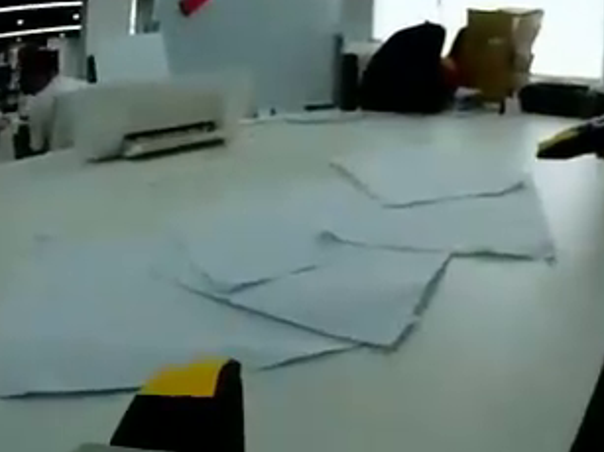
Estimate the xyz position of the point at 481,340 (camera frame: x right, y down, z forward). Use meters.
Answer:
(0.097, 0.068, 0.214)

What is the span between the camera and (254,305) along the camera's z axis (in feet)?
0.899

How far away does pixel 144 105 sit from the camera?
2.706 feet

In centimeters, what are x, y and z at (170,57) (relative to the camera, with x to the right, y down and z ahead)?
(-44.1, -48.4, 116.8)

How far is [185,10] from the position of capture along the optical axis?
114.7 cm

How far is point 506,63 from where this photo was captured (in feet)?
4.844

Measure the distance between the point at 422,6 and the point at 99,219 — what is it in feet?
9.538

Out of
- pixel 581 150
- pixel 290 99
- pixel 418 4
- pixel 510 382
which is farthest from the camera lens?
pixel 418 4

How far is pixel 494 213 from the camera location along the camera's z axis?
0.404 metres

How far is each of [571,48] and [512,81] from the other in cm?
90.1

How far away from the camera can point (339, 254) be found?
34.1cm

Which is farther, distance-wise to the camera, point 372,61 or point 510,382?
point 372,61

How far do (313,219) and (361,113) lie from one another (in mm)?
1079

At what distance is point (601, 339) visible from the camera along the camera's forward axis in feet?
0.621

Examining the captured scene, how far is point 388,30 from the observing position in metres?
2.910

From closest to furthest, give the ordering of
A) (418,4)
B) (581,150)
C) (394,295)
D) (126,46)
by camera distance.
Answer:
1. (394,295)
2. (581,150)
3. (126,46)
4. (418,4)

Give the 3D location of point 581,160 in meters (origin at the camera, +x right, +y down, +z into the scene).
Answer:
(0.503, -0.115, 0.623)

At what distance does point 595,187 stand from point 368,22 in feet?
9.798

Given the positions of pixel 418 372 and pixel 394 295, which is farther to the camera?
pixel 394 295

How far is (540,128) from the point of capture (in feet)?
3.306

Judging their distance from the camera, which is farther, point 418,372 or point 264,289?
point 264,289

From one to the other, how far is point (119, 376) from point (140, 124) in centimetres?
74.7

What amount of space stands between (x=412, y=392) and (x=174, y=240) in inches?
10.86
